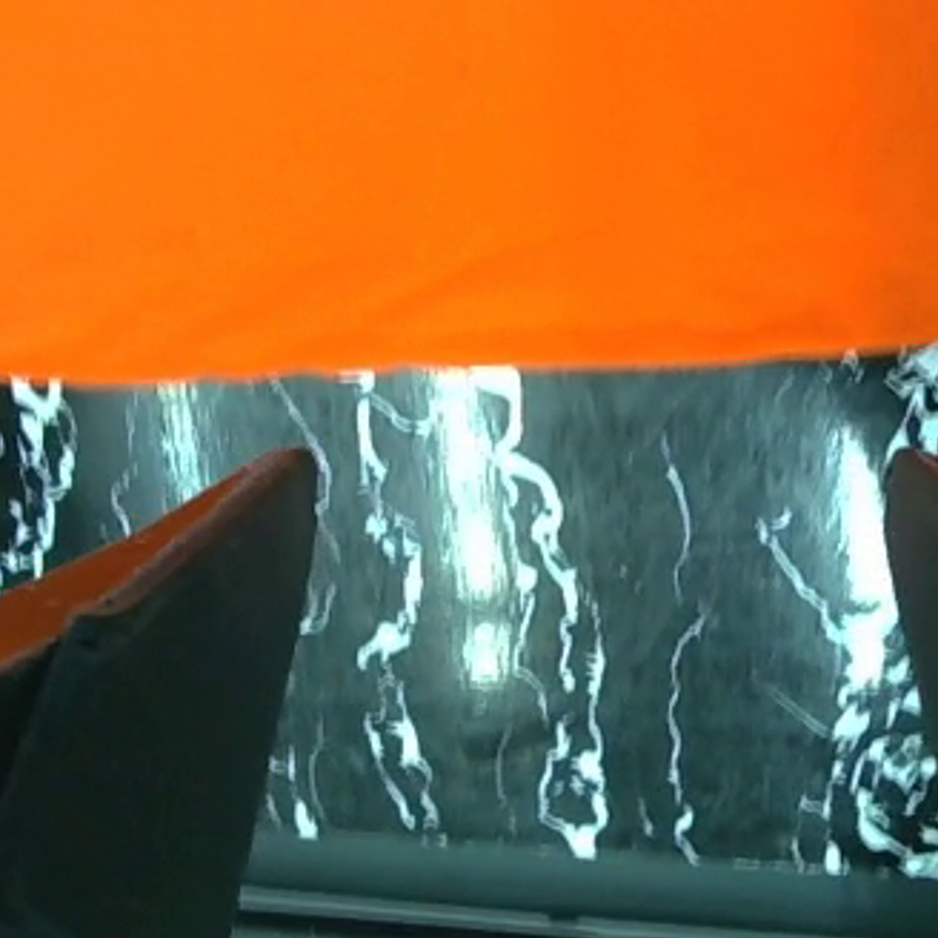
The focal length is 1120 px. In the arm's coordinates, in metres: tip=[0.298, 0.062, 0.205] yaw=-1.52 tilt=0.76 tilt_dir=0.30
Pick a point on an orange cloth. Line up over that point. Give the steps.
Orange cloth: at (227, 1)
Going straight down, the gripper lands at: (751, 302)
Gap right in the image: about -0.163 m
Gap up in the image: about 0.093 m
Image right, in the arm's axes = (cos(yaw), sin(yaw)) = (cos(-1.52), sin(-1.52)) = (0.051, -0.999)
Image up, in the arm's axes = (-sin(yaw), cos(yaw)) = (0.999, 0.051)
Move = gap right * image right + gap up * image up = -0.163 * (0.051, -0.999) + 0.093 * (0.999, 0.051) = (0.085, 0.168) m
New position = tip + move = (0.298, 0.062) + (0.085, 0.168) = (0.383, 0.230) m
Length of the move = sqrt(0.085^2 + 0.168^2) = 0.188 m
Lined up before moving (within 0.02 m)? 0.188 >= 0.02, so no
